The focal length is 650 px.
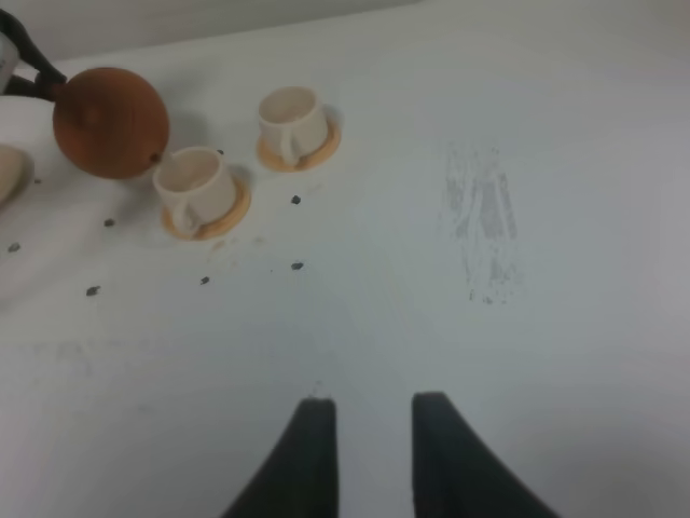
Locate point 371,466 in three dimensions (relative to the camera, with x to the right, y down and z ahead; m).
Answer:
(0.016, 0.117, 0.376)

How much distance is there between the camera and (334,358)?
0.427 meters

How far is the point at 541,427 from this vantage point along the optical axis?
1.221 feet

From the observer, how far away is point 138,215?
21.85 inches

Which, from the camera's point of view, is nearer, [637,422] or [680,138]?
[637,422]

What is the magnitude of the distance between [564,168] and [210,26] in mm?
425

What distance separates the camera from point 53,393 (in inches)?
17.73

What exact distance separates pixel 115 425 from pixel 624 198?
383 millimetres

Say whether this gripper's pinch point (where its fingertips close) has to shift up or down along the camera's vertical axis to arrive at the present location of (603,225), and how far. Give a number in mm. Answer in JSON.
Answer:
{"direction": "up", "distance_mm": 57}

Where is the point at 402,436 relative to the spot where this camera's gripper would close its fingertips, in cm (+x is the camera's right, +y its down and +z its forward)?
(3.0, 7.1, 26.4)

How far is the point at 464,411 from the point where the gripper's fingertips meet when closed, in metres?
0.282

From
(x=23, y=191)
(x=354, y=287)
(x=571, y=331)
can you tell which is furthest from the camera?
(x=23, y=191)

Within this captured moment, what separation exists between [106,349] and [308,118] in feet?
0.780

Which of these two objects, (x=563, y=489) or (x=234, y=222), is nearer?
(x=563, y=489)

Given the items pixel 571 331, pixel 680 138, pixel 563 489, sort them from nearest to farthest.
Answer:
pixel 563 489 < pixel 571 331 < pixel 680 138

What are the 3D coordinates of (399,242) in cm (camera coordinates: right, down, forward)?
(4.2, -1.6, 48.3)

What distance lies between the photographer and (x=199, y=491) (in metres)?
0.385

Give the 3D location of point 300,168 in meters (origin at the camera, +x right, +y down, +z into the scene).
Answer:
(-0.037, -0.081, 0.554)

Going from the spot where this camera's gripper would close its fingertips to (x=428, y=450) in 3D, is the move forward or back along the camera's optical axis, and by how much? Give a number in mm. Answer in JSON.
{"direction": "back", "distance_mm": 23}

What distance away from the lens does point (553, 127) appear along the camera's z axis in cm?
53.1

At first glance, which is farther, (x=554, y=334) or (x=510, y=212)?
(x=510, y=212)

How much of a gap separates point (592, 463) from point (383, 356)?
5.35 inches

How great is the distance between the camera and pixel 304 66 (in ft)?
2.153

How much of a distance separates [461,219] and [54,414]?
12.43 inches

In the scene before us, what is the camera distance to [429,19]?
2.190ft

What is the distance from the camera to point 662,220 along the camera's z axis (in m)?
0.451

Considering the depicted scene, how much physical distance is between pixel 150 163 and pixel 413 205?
206 mm
